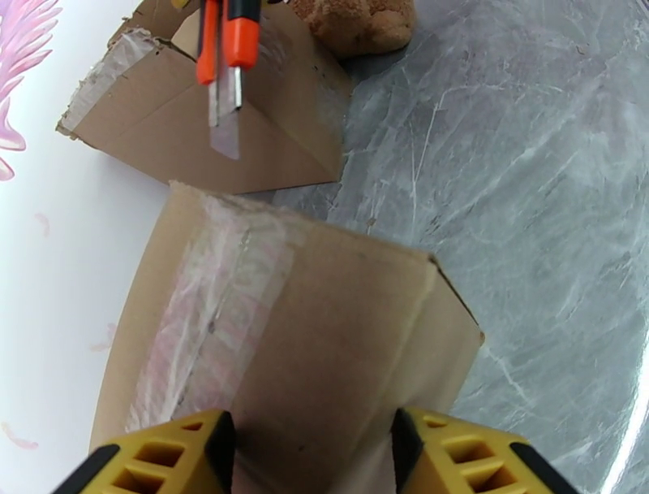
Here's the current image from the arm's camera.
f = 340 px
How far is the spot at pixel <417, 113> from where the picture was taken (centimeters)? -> 28.7cm
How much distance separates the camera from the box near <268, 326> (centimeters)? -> 9.5cm
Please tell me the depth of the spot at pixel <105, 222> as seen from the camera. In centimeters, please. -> 43.3cm
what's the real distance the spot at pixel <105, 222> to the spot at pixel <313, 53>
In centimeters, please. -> 37.3cm
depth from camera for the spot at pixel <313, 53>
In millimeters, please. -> 284mm
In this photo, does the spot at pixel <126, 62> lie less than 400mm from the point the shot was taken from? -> yes
